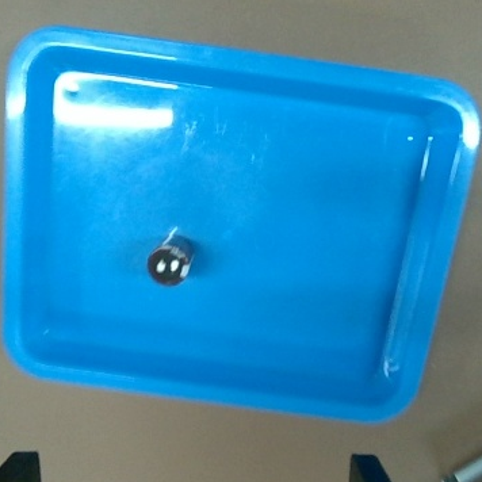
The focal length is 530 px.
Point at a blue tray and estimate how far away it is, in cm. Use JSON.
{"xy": [236, 65], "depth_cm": 35.6}
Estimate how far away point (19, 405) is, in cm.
45.9
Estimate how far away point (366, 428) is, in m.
0.460
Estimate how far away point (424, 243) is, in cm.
39.8
